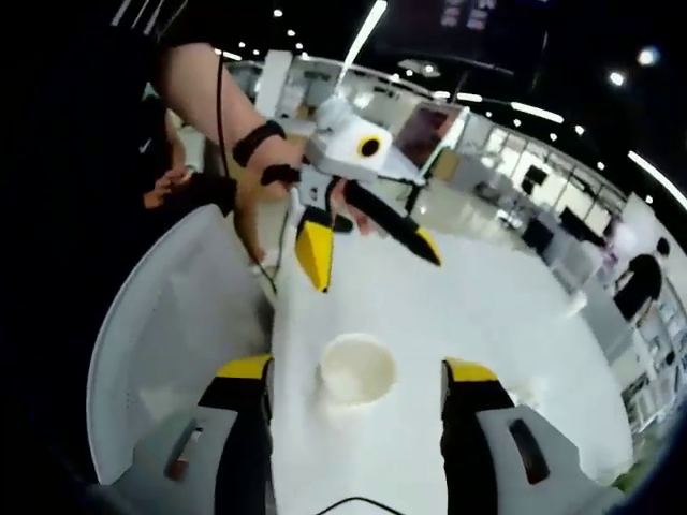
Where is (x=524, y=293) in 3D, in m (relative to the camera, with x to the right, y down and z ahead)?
(0.551, 0.106, 0.591)

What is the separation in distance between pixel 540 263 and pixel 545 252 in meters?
3.02

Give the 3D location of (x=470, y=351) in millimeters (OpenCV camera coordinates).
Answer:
(216, 170, 365)

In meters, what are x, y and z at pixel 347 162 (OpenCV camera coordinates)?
(-0.008, -0.097, 0.209)

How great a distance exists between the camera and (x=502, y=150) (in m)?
4.04

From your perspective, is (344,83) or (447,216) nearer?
(447,216)

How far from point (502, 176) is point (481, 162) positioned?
23.37 inches

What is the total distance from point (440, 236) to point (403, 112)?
5.32 metres

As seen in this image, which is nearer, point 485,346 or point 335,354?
point 335,354

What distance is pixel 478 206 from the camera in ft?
13.87

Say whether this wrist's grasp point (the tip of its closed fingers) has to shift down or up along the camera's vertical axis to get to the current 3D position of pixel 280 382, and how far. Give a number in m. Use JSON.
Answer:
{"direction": "down", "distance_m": 0.099}

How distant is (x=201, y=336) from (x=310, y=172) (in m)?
0.21

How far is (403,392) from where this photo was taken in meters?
0.28

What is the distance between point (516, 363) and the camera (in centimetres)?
36.0

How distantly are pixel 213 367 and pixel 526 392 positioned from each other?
473mm

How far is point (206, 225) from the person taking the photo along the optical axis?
0.23 m

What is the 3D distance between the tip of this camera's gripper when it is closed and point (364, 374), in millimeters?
109

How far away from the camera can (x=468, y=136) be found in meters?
4.28

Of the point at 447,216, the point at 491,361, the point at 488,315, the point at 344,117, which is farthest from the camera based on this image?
the point at 447,216

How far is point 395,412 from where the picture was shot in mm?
252

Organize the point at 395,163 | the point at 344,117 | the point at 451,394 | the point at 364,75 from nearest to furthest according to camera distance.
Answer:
the point at 451,394 → the point at 344,117 → the point at 395,163 → the point at 364,75

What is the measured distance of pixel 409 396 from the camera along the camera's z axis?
27.6 cm

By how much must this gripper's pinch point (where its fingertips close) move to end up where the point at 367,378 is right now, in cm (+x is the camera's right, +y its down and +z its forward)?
(0.1, 6.4, 8.3)

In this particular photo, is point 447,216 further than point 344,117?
Yes

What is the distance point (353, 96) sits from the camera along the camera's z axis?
4.43 metres

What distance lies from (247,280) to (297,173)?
7.74 inches

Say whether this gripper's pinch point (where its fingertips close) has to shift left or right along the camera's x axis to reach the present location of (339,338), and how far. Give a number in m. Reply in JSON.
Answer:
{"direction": "left", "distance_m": 0.026}
